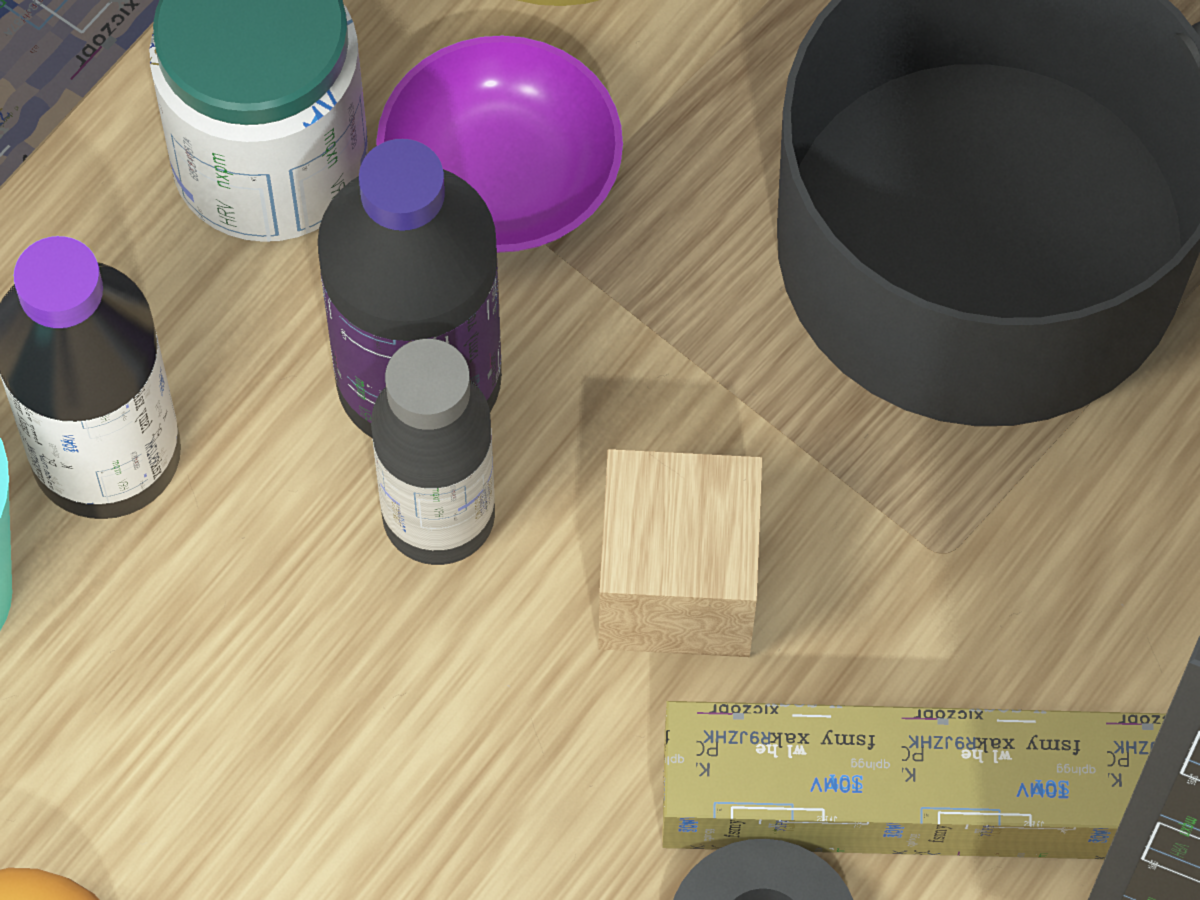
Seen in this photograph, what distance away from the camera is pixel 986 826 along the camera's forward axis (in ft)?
4.411

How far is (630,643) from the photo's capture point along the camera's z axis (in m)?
1.403

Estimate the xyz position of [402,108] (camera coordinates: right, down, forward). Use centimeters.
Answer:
(-7.9, -13.7, 148.5)

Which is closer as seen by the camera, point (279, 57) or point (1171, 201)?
point (279, 57)

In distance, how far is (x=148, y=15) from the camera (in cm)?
244.1

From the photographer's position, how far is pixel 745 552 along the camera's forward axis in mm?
1364

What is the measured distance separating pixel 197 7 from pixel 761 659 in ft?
1.076

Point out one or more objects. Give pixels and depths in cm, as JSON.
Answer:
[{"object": "block", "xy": [679, 553], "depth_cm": 136.4}]

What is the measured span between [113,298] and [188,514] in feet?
0.431

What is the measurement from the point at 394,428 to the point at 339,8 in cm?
17.4

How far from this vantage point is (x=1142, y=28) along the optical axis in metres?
1.442

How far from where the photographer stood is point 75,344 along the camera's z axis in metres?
1.320

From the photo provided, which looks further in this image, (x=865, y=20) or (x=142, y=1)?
(x=142, y=1)

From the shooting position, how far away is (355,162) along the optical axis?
57.63 inches

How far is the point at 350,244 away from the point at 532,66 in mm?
193

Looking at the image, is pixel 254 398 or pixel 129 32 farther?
pixel 129 32

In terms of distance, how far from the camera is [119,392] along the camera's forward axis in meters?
1.341

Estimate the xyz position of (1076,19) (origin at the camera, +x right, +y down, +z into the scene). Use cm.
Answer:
(18.9, -17.1, 146.6)
